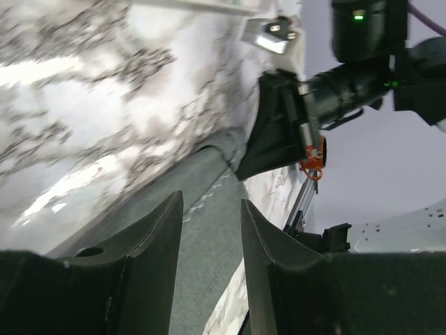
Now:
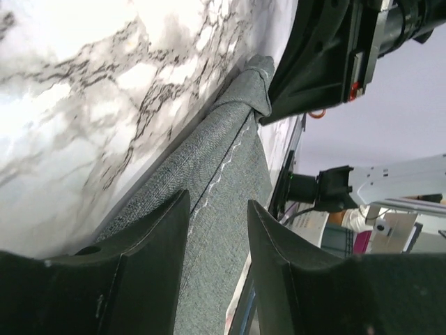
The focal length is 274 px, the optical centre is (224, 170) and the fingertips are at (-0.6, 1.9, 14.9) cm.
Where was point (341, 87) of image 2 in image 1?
[295, 147]
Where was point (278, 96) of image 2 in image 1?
[245, 157]
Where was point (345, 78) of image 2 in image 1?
[295, 140]
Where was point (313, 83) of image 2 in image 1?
[274, 146]
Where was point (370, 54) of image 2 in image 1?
[310, 123]
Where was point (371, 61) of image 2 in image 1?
[314, 128]
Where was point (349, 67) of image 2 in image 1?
[296, 133]
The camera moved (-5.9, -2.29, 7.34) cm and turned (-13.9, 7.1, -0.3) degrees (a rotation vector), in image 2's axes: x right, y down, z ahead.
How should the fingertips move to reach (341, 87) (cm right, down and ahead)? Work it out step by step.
Match in image 1: (295, 147)
Lens distortion: small
Corrected for the turn = (295, 147) rotated by (13.9, -7.1, 0.3) degrees = (263, 79)
Parallax in x = 263 - 341 = -78 px
Pixels from centre = 263 - 224 = 39 px
Depth = (focal length × move right - pixels from centre × move ahead) / parallax = (274 × (-5.9) - 39 × 7.34) / (-78) = (-1616.6 - 286.26) / (-78) = -1902.86 / (-78) = 24.4 cm
Right of the camera = (x - centre x) × depth / focal length = (341 - 224) × 24.4 / 274 = 10.4 cm
Down from the camera = (y - centre y) × depth / focal length = (87 - 170) × 24.4 / 274 = -7.4 cm
From the fingertips = (right, down, depth) - fingertips = (10.4, -7.4, 24.4) - (-0.6, 1.9, 14.9) = (11.0, -9.3, 9.5) cm
Would closing now pinch that exact spot? no
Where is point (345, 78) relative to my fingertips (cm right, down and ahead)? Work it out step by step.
Match in image 1: (295, 140)
Lens distortion: small
Corrected for the turn = (295, 140) rotated by (13.9, -7.1, 0.3) degrees = (263, 71)
Parallax in x = 263 - 345 = -82 px
Pixels from centre = 263 - 224 = 39 px
Depth = (focal length × move right - pixels from centre × move ahead) / parallax = (274 × (-5.9) - 39 × 7.34) / (-82) = (-1616.6 - 286.26) / (-82) = -1902.86 / (-82) = 23.2 cm
Right of the camera = (x - centre x) × depth / focal length = (345 - 224) × 23.2 / 274 = 10.2 cm
Down from the camera = (y - centre y) × depth / focal length = (78 - 170) × 23.2 / 274 = -7.8 cm
From the fingertips = (right, down, depth) - fingertips = (10.2, -7.8, 23.2) - (-0.6, 1.9, 14.9) = (10.8, -9.7, 8.3) cm
Would closing now pinch that exact spot? no
